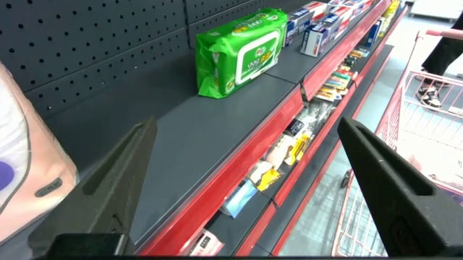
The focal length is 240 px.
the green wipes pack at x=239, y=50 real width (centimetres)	10.8
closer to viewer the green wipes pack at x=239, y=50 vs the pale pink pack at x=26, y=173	pale pink pack
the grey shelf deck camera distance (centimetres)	36.5
